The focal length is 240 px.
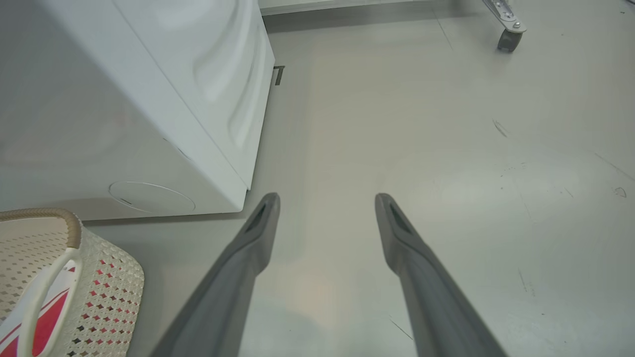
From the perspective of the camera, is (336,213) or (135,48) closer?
(135,48)

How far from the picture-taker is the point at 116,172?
302 mm

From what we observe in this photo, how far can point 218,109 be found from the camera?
354mm

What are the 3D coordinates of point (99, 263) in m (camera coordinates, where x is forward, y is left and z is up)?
(0.307, 0.275, -0.082)

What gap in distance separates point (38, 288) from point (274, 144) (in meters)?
0.416

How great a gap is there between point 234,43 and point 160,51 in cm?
22.7

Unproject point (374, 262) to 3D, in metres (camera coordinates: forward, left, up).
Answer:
(0.354, -0.090, -0.091)

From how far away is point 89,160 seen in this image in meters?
0.281

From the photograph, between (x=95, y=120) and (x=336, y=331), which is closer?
(x=95, y=120)

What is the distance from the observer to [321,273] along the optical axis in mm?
358

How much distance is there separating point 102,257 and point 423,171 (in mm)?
503

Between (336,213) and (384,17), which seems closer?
(336,213)

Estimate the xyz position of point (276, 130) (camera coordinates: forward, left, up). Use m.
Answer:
(0.558, 0.085, 0.162)

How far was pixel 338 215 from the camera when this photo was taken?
407mm

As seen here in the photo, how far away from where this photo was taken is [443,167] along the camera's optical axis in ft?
1.394

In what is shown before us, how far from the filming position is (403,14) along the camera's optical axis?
2.545 feet

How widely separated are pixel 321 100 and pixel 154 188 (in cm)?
41.8

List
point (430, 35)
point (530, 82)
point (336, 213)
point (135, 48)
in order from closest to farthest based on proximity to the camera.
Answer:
point (135, 48) < point (336, 213) < point (530, 82) < point (430, 35)

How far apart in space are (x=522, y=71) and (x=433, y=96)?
22.8 cm

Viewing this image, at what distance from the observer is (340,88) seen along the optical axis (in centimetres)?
60.6

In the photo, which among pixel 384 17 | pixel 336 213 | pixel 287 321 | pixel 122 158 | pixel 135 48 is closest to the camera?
pixel 135 48

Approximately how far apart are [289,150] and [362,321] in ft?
1.151

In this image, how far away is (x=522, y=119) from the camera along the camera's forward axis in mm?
454
